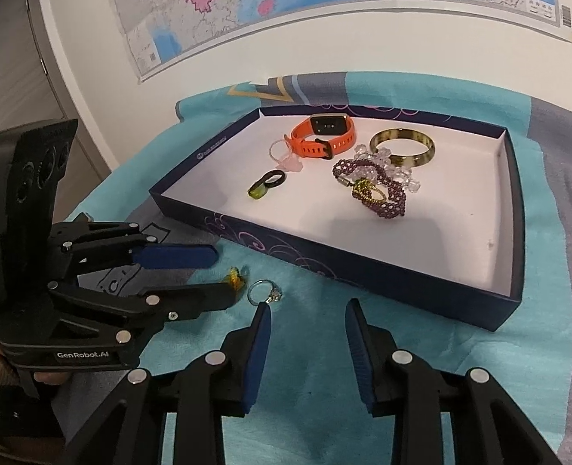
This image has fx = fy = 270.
Query: What's the camera's distance to the surface at (330, 253), in millimetres? Number only.
Result: 130
Query: Distance from the surface at (218, 358) to the surface at (298, 396), in millimetres? Number only.
Result: 57
Query: Which is the closer of the two, the surface at (413, 328) or the surface at (218, 358)?
Result: surface at (218, 358)
Query: how far is it the surface at (330, 253) to the surface at (453, 284)
[millimetres] Number only.
Result: 61
Query: Measured from the camera, is the surface at (385, 415) farther than the surface at (460, 287)? (yes/no)
Result: No
